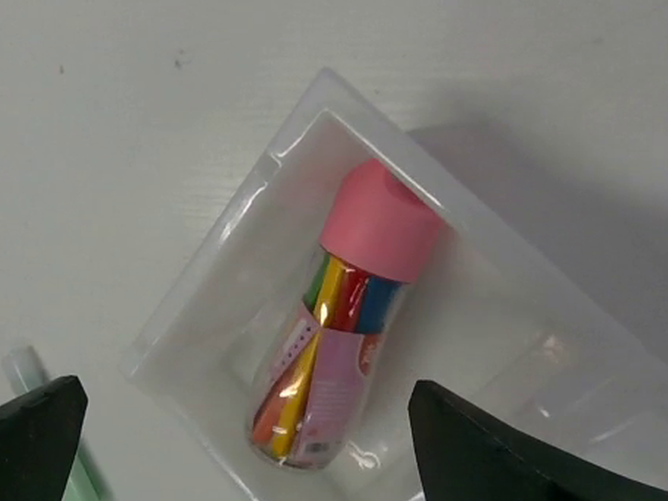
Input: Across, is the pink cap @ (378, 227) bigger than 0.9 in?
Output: Yes.
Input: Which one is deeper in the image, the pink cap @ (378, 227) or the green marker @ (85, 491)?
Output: The green marker.
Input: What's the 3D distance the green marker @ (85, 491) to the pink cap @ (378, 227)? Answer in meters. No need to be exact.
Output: 0.27 m.
